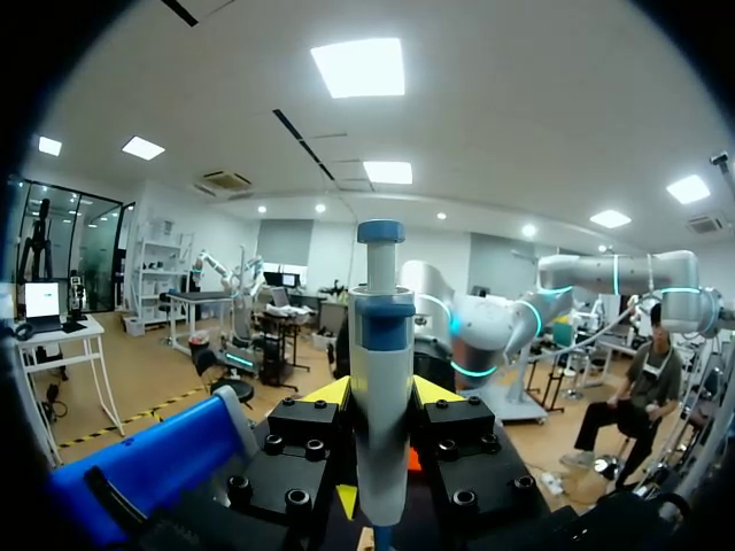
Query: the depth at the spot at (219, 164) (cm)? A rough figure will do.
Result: I'd say 257 centimetres.
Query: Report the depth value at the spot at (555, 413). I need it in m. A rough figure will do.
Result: Estimated at 1.85 metres.
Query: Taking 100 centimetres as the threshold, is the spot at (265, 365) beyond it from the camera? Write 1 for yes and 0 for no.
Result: 1
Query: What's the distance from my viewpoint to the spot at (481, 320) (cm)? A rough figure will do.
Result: 33 centimetres, roughly.
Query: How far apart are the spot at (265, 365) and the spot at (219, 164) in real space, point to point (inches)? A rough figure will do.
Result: 109 inches
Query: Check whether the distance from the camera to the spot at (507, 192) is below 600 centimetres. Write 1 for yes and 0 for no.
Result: 1
